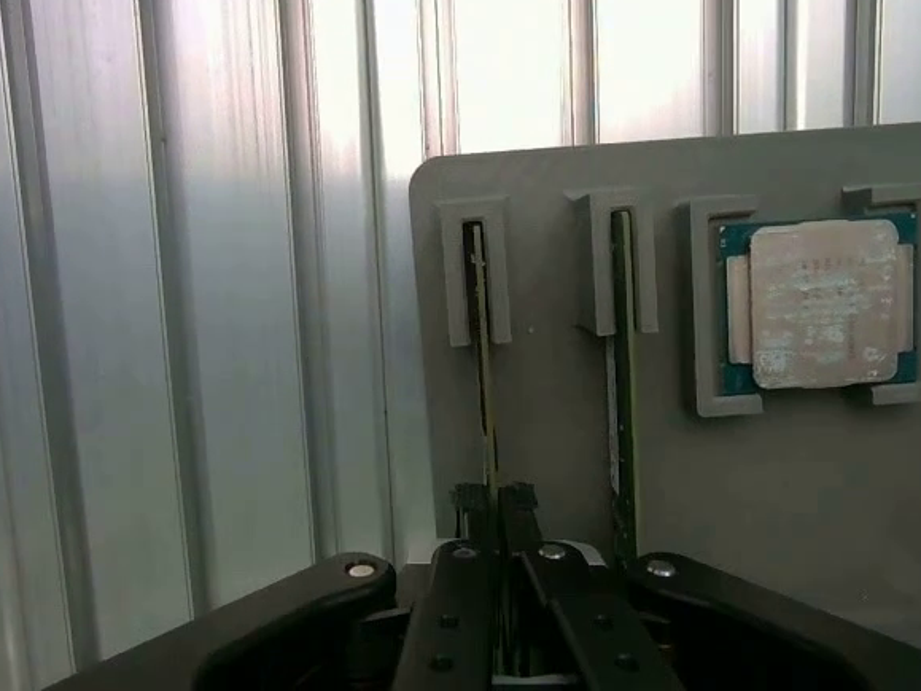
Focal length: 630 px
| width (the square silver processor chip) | 1.7in. |
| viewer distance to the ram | 6.1in. |
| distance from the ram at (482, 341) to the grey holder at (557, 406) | 1.4in. |
